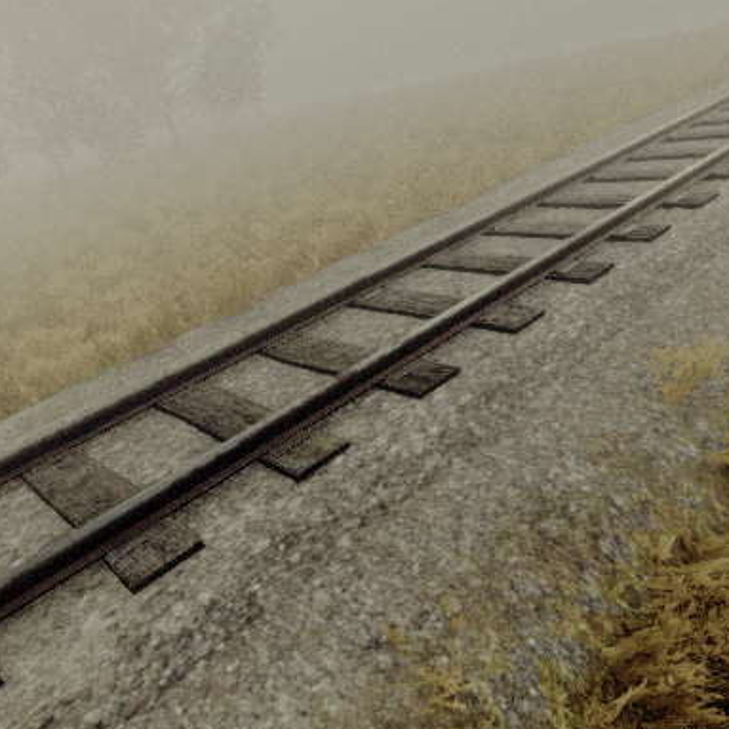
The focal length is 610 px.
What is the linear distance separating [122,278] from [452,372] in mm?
8456

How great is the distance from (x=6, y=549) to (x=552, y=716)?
132 inches

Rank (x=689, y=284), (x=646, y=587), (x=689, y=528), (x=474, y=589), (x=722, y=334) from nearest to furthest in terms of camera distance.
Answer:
(x=474, y=589) < (x=646, y=587) < (x=689, y=528) < (x=722, y=334) < (x=689, y=284)

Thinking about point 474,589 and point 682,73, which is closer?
point 474,589

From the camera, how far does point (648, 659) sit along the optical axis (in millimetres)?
2751

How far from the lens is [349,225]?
393 inches

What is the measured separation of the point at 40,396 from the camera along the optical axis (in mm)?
7077

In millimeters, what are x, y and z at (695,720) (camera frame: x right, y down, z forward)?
(1371, 1496, 2549)

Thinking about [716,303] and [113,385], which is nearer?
[716,303]

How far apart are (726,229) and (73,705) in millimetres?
7441

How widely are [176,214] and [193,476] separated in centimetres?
1423

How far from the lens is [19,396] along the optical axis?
6893mm

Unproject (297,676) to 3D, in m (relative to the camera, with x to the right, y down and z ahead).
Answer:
(-0.32, 1.48, 2.70)

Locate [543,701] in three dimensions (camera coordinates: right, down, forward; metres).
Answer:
(0.81, 1.55, 2.73)

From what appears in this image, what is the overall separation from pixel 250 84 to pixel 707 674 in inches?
1327

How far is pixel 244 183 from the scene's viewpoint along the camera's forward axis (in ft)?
56.8

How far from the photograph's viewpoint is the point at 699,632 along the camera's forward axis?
281 cm

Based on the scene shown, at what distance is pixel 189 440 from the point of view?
15.1ft

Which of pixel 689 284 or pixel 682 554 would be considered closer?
pixel 682 554

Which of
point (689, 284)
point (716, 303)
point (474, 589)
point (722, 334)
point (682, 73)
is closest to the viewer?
point (474, 589)

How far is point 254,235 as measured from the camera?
12783mm
